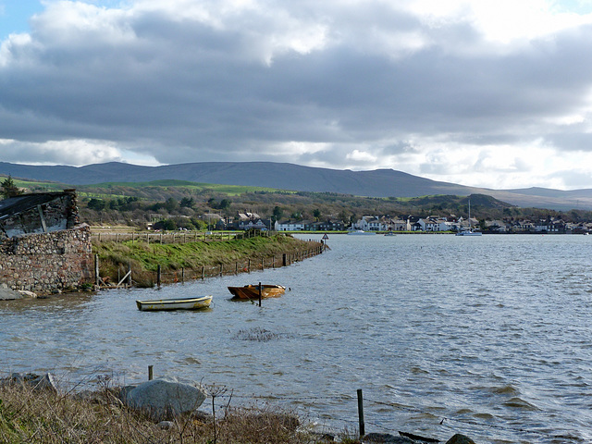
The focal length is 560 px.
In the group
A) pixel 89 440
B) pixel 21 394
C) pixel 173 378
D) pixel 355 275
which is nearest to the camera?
pixel 89 440

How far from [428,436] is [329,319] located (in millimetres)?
16271

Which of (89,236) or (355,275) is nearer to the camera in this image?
(89,236)

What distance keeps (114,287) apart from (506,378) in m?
29.5

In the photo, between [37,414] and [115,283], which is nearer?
[37,414]

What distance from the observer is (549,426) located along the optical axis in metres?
13.0

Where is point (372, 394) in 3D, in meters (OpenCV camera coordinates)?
(2.08, 4.70, 15.27)

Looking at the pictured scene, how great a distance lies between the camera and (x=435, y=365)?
18531mm

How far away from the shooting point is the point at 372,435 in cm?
1135

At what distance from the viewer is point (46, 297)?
3341cm

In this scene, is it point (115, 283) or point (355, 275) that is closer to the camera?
point (115, 283)

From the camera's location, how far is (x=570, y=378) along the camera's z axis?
17.0 meters

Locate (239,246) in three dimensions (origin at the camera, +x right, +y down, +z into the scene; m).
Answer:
(-7.44, 3.21, 73.31)

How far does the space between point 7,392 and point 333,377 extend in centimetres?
912

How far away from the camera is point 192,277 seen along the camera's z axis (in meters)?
49.6

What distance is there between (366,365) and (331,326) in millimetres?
7764

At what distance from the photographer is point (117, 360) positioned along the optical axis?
735 inches

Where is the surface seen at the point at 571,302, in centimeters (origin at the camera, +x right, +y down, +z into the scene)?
(1776, 516, 3619)

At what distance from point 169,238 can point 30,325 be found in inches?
1449

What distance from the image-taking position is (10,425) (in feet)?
28.4

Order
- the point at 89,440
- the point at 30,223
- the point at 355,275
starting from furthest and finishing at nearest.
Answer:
the point at 355,275, the point at 30,223, the point at 89,440

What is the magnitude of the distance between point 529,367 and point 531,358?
1.48 m

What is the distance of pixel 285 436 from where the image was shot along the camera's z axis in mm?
10094
